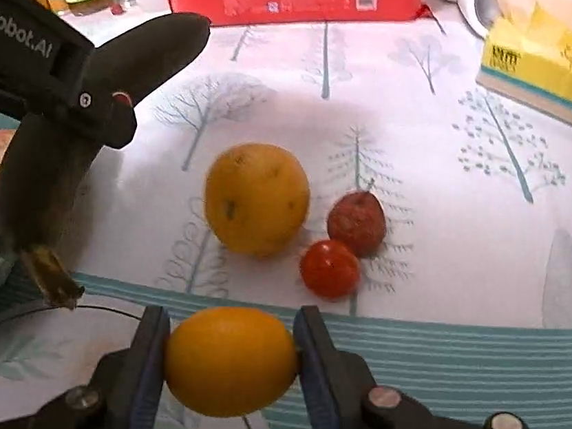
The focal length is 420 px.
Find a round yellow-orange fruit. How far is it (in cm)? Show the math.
Position in the image: (257, 199)
Edge pixels: (256, 143), (256, 258)
Apparent size = 258 − 143 = 115 px
Real size ≈ 5.4 cm
Distance = focal length × real size ÷ apparent size = 420 × 5.4 ÷ 115 = 19.7 cm
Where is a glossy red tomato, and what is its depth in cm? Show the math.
Position in the image: (330, 269)
Edge pixels: (307, 249), (352, 293)
Apparent size = √((352 − 307)² + (293 − 249)²) = 63 px
Real size ≈ 2.9 cm
Distance = focal length × real size ÷ apparent size = 420 × 2.9 ÷ 63 = 19.3 cm
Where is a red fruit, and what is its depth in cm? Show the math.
Position in the image: (357, 221)
Edge pixels: (334, 204), (383, 238)
Apparent size = √((383 − 334)² + (238 − 204)²) = 60 px
Real size ≈ 2.9 cm
Distance = focal length × real size ÷ apparent size = 420 × 2.9 ÷ 60 = 20.3 cm
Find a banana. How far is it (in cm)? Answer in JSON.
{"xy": [43, 187], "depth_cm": 13.8}
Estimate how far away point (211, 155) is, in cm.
27.8
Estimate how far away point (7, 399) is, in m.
0.170
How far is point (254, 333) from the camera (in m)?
0.103
